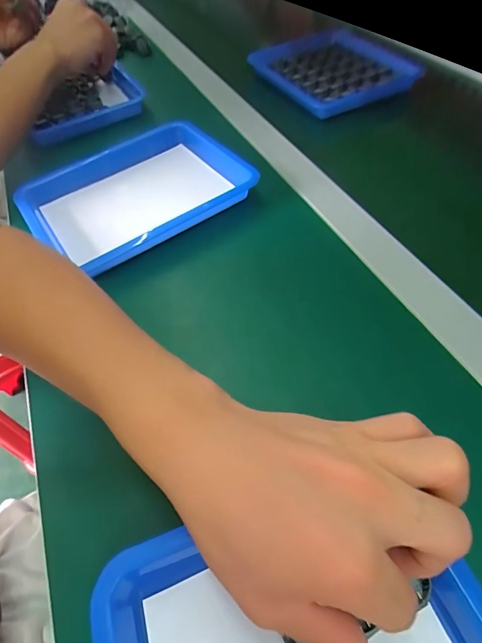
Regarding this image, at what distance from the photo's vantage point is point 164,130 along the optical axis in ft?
1.442

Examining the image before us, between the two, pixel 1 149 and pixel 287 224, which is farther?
pixel 1 149

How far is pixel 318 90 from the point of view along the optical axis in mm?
521

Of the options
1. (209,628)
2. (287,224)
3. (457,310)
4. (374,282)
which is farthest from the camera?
(287,224)

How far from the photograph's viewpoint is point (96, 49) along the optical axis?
52.7 centimetres

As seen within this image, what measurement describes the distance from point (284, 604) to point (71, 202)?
43.1 cm

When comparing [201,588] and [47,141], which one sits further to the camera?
[47,141]

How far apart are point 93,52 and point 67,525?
0.602m

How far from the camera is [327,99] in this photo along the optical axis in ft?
1.655

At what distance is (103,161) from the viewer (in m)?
0.430

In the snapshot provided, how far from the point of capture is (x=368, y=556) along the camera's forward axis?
129 mm

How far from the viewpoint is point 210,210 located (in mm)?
367

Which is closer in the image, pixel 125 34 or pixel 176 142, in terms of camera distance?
pixel 176 142

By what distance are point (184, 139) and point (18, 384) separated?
1.027 m

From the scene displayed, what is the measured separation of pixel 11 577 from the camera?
274mm

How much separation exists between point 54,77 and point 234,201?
1.122 ft

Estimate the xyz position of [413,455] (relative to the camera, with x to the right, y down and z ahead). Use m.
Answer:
(0.071, 0.055, 0.155)

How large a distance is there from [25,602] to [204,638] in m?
0.162

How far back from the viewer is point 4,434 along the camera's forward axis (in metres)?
0.836

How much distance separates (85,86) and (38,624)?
26.95 inches

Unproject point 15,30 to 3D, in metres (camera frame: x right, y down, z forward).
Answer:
(-0.378, -0.486, 0.631)

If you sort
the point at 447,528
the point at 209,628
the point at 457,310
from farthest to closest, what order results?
1. the point at 457,310
2. the point at 209,628
3. the point at 447,528

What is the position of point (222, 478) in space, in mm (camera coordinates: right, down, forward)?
(-7, 61, 147)
